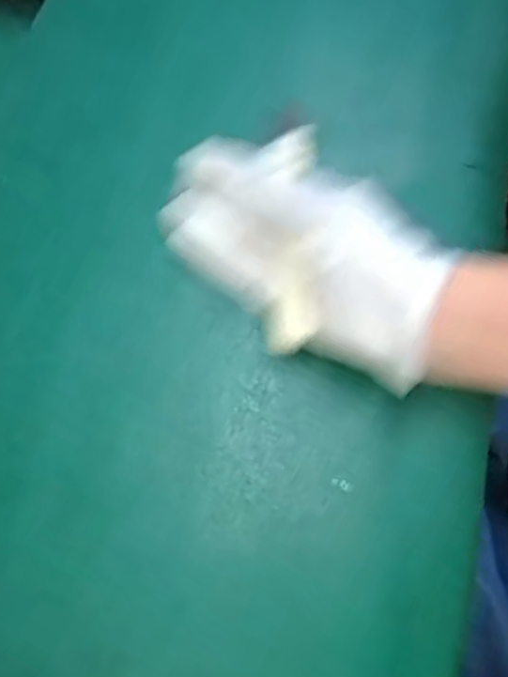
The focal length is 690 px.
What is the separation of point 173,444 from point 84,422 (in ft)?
0.17

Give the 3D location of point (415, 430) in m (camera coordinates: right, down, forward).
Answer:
(0.088, 0.052, 0.383)

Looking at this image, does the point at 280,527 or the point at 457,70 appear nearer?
the point at 280,527

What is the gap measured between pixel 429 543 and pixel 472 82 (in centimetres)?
31.9

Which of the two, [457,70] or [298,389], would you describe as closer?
[298,389]

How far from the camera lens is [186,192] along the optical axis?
16.65 inches

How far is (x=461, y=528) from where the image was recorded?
1.201 feet

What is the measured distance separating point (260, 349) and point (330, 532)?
109mm

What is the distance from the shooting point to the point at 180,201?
1.385 ft

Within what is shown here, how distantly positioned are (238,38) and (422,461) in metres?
0.32

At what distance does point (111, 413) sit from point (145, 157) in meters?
0.18

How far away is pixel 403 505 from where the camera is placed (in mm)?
370

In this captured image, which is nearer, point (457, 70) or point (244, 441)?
point (244, 441)

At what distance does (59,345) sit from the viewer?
15.74 inches

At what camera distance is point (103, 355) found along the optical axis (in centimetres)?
39.6

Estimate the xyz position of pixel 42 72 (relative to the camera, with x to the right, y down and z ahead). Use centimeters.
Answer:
(-14.9, -18.3, 49.0)

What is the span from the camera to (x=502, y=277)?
35.3 centimetres

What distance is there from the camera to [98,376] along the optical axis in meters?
0.39

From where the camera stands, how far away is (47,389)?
0.39 meters

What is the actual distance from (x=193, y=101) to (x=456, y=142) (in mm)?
176

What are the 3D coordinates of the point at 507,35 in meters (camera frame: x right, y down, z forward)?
(0.173, -0.206, 0.507)
